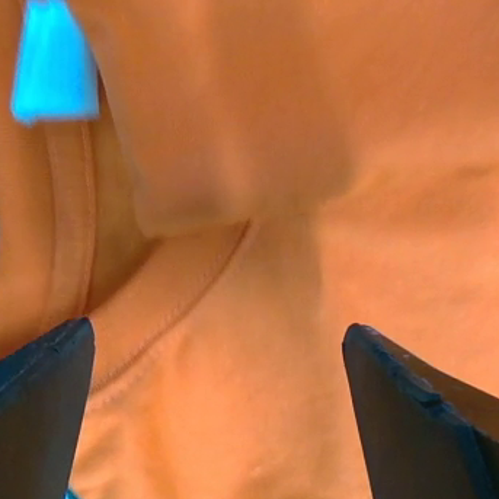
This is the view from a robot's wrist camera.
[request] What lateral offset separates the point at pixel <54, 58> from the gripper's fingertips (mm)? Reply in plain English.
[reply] Should be 38 mm to the left.
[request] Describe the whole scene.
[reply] Orange fabric fills almost the entire view, with stitched seams and a folded part near the top. Two dark gripper fingers reach in from the lower left and lower right. A bright blue patch shows near the top left corner.
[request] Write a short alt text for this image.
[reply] Orange cloth seen up close between two dark gripper fingers.
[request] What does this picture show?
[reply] It shows a close view of orange fabric with seams and folds, with two dark gripper fingers at the lower edges and a bright blue patch at the upper left.
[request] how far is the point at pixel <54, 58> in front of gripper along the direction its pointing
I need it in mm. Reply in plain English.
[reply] 39 mm more.
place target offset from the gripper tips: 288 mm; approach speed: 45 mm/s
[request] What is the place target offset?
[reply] The place target offset is 288 mm.
